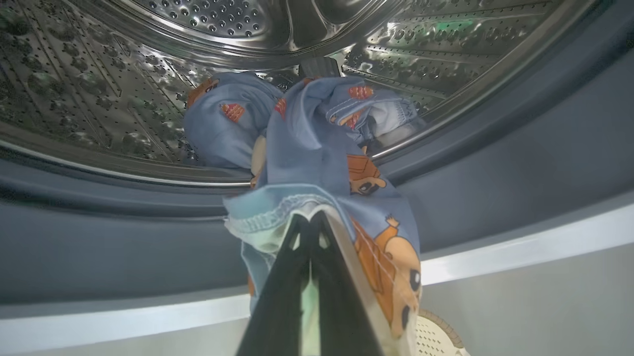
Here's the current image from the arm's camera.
the surface at 108,192 depth (from camera) - 140 mm.
distance camera to the surface at 114,210 - 141 mm.
camera-to-surface at 76,185 distance - 128 mm.
the surface at 69,172 depth (from camera) - 128 mm.
farther of the surface at 75,212 and the surface at 148,180 - The surface at 148,180.
distance camera to the surface at 111,187 - 143 mm.
